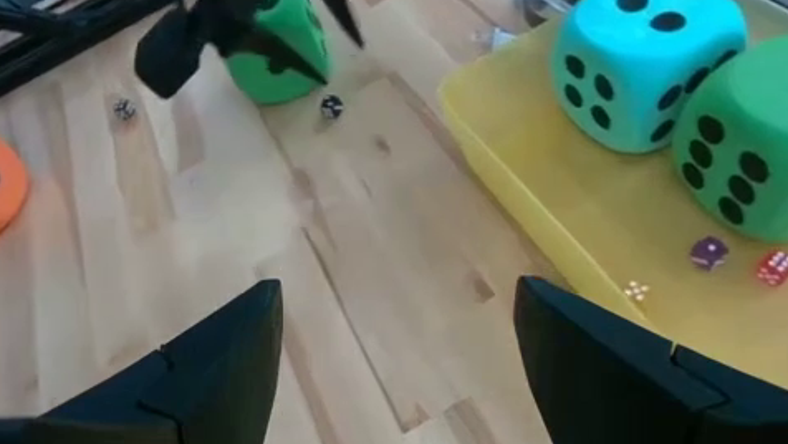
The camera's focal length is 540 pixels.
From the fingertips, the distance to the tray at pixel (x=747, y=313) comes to 26.5 centimeters.
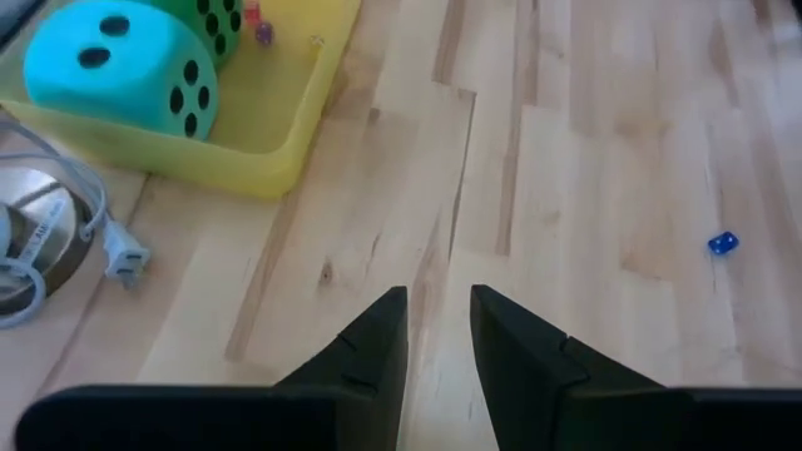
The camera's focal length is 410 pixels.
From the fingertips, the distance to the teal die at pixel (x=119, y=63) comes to 24.3 centimeters.
